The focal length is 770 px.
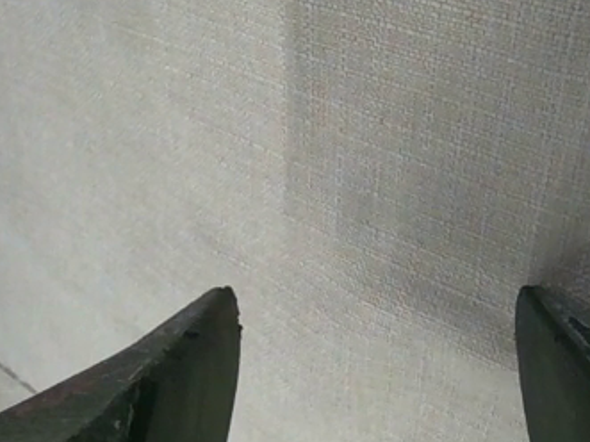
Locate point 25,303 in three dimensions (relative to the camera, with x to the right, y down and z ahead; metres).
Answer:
(-0.095, 0.030, 0.293)

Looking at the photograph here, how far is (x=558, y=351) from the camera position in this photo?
11.1 centimetres

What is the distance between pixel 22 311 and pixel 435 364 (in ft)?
0.601

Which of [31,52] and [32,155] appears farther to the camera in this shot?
[32,155]

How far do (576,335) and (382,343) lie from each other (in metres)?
0.072

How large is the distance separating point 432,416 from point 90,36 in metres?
0.125

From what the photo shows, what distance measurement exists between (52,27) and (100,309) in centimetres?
9.3

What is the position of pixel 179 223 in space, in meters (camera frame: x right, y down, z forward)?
(-0.030, 0.001, 0.210)

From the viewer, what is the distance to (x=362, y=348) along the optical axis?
0.184 metres

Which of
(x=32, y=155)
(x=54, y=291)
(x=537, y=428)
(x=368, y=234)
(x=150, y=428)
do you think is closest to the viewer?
(x=150, y=428)

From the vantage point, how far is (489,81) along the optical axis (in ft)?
0.430

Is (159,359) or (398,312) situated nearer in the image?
(159,359)

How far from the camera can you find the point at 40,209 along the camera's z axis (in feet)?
0.838

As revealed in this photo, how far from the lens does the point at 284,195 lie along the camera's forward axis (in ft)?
0.585

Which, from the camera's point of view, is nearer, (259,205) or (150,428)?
(150,428)

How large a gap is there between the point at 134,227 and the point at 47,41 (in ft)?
0.180

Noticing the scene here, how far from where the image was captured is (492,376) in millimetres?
161

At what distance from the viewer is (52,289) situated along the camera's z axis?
27.5 centimetres

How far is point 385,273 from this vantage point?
168 millimetres

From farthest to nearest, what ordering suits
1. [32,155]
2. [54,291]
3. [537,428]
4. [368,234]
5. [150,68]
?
1. [54,291]
2. [32,155]
3. [150,68]
4. [368,234]
5. [537,428]

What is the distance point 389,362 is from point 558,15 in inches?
3.65

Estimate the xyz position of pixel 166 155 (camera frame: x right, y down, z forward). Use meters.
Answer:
(-0.032, -0.017, 0.201)

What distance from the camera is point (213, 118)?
0.600 feet
